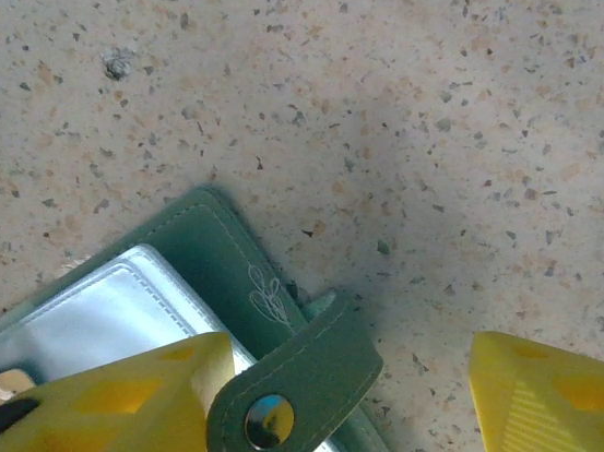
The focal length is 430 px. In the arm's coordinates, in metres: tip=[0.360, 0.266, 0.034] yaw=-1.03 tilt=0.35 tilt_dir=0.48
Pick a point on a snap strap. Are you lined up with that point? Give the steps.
Snap strap: at (286, 388)
Spot straight below the gripper: (350, 349)
Gap right in the image ≈ -0.013 m
Gap up in the image ≈ 0.000 m
Image right, in the arm's axes = (cos(yaw), sin(yaw)) = (cos(-1.03), sin(-1.03)) = (0.515, -0.857)
Image up, in the arm's axes = (-sin(yaw), cos(yaw)) = (0.857, 0.515)
Move = gap right × image right + gap up × image up = -0.013 × (0.515, -0.857) + 0.000 × (0.857, 0.515) = (-0.007, 0.011) m
New position = tip + move = (0.360, 0.266) + (-0.007, 0.011) = (0.353, 0.277) m
Length of the move = √((-0.007)² + 0.011²) = 0.013 m
Lined up (within 0.02 m)? 0.013 < 0.02, so yes
